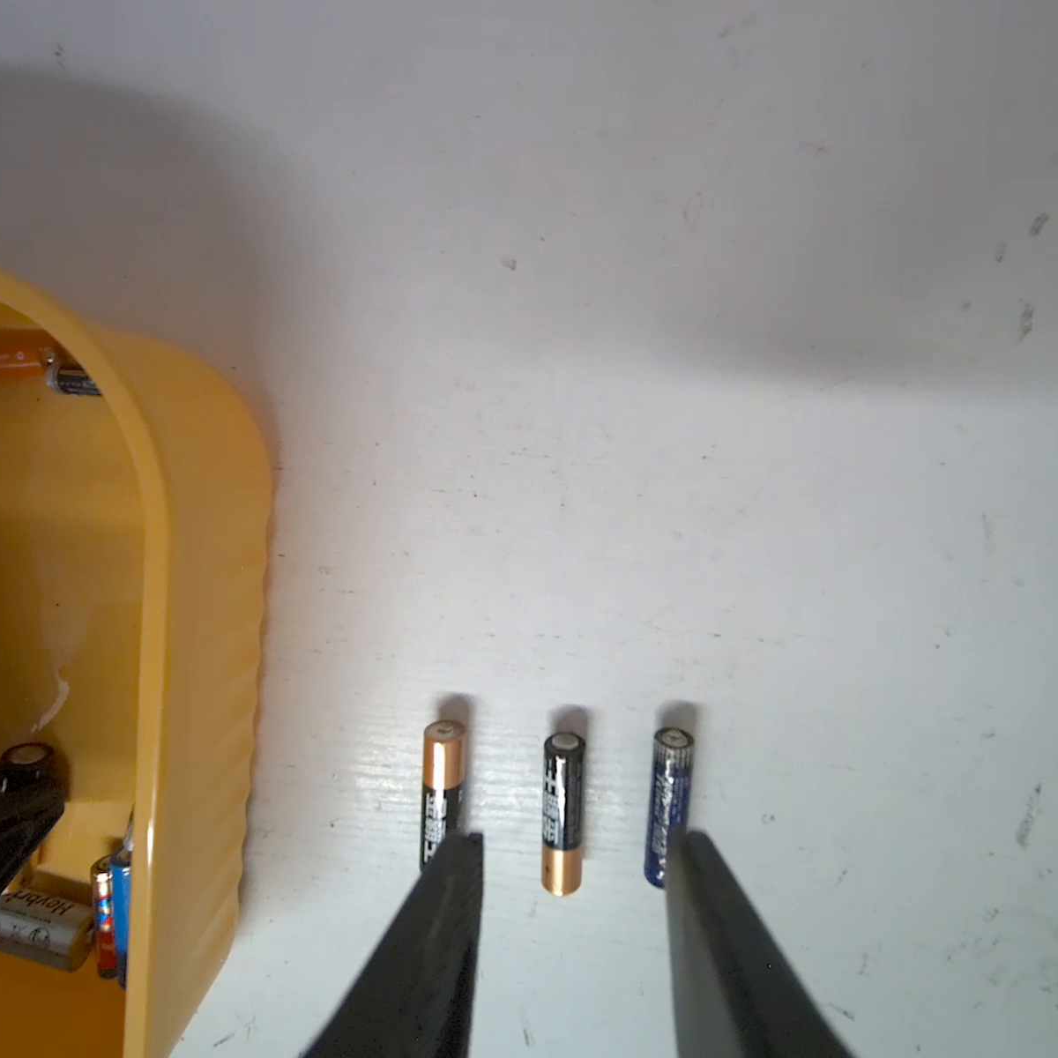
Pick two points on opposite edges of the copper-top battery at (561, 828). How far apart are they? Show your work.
Real size ≈ 5.1 cm
Endpoints: (560, 895), (564, 732)
Apparent size = √((564 − 560)² + (895 − 732)²) = 163 px
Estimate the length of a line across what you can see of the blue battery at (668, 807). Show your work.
Real size ≈ 5.0 cm
Endpoints: (662, 887), (675, 727)
Apparent size = √((675 − 662)² + (887 − 727)²) = 161 px
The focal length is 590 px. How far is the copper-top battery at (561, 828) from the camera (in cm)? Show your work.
Distance = focal length × real size ÷ apparent size = 590 × 5.1 ÷ 163 = 18.5 cm
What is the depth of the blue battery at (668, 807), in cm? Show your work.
Distance = focal length × real size ÷ apparent size = 590 × 5.0 ÷ 161 = 18.3 cm
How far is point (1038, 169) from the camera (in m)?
0.17
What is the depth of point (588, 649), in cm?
19.5
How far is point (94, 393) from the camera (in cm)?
18.8
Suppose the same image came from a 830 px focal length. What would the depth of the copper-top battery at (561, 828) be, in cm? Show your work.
Distance = focal length × real size ÷ apparent size = 830 × 5.1 ÷ 163 = 26.0 cm
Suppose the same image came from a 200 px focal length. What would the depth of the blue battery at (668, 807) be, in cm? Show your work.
Distance = focal length × real size ÷ apparent size = 200 × 5.0 ÷ 161 = 6.2 cm
